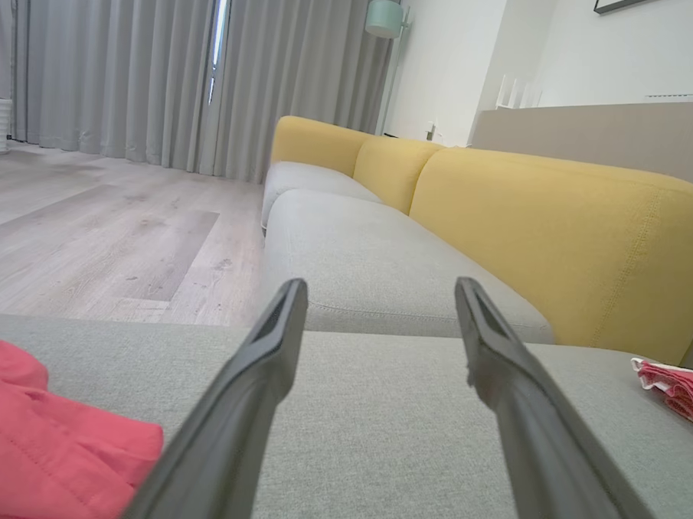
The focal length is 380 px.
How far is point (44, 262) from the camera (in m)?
1.166
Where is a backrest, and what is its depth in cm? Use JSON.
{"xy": [604, 238], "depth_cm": 74.2}
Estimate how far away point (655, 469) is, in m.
0.317
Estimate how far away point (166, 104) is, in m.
3.033
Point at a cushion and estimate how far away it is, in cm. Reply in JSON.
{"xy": [380, 269], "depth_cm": 74.1}
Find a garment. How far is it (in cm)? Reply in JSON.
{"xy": [5, 451], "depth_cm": 16.1}
